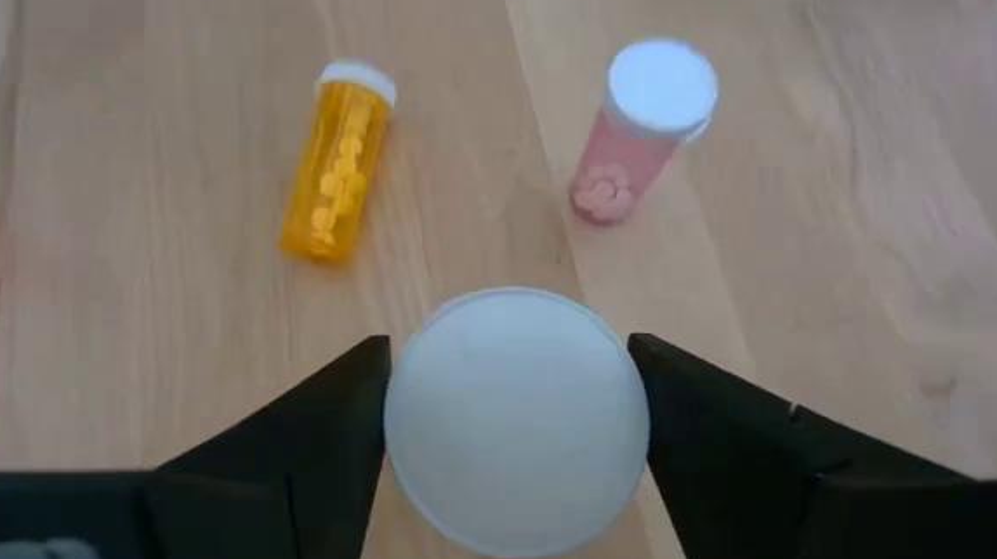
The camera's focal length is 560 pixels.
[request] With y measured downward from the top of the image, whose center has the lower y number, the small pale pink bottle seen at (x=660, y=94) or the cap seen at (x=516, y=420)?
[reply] the small pale pink bottle
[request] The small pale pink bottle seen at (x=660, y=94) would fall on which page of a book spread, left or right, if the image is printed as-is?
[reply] right
